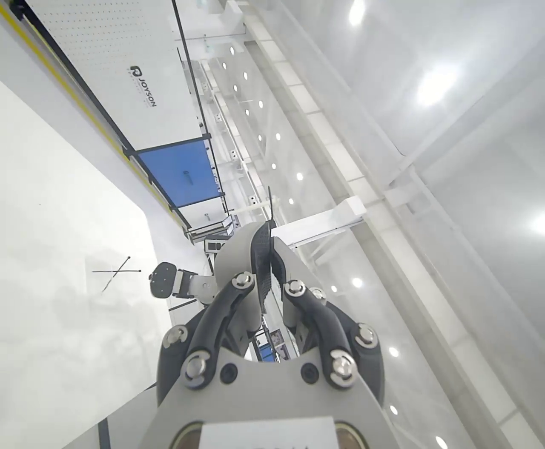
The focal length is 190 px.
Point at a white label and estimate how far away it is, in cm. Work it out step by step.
Pixel: (309, 432)
Edge pixels: (201, 432), (335, 432)
Apparent span = 335 - 201 = 134 px
Physical span ~ 3.3 cm
Depth = focal length * physical span / apparent span = 190 * 3.3 / 134 = 4.7 cm
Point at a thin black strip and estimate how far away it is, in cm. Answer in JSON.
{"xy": [78, 78], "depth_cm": 168.3}
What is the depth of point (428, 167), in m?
2.570
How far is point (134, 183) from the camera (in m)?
2.381
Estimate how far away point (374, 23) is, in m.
2.643
